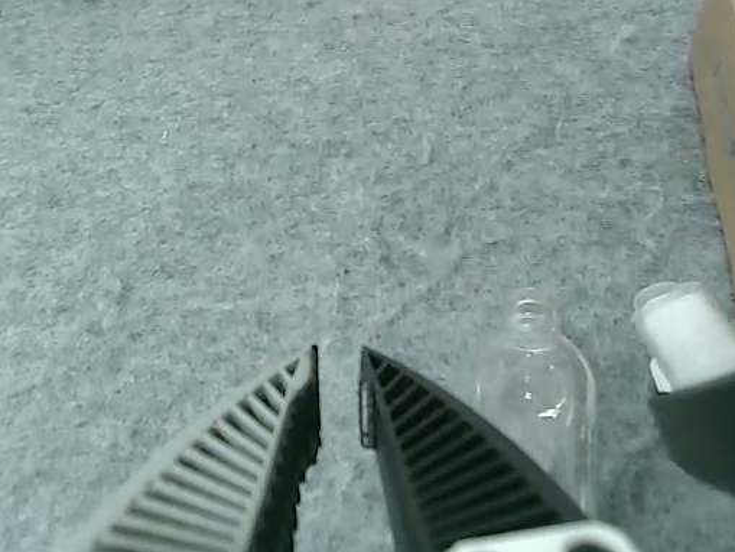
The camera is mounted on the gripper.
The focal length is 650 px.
Query: The surface at (166, 428) vs the surface at (438, 122): is the first one nearer the camera?
Result: Yes.
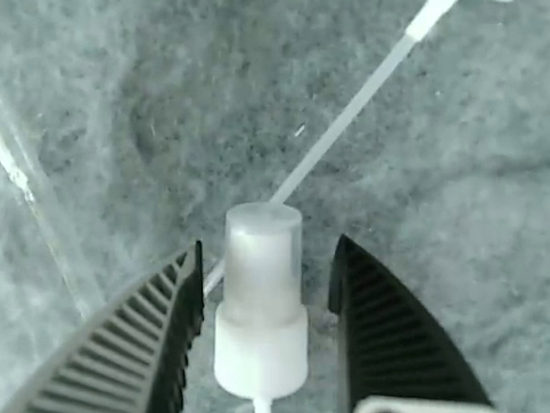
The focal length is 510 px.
Query: The surface at (492, 59) vs the surface at (116, 405): is the first one nearer the camera?
Result: No.
